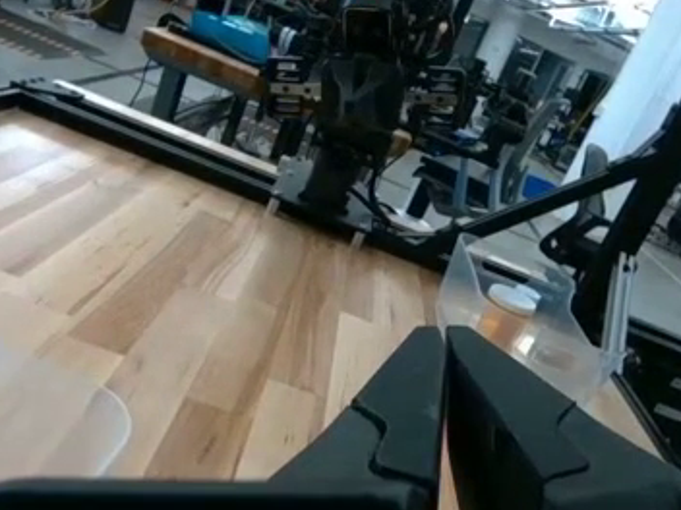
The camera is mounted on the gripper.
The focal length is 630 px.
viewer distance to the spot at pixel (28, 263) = 46 cm.
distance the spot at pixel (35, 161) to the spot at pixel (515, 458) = 66 cm.
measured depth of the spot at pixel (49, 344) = 39 cm.
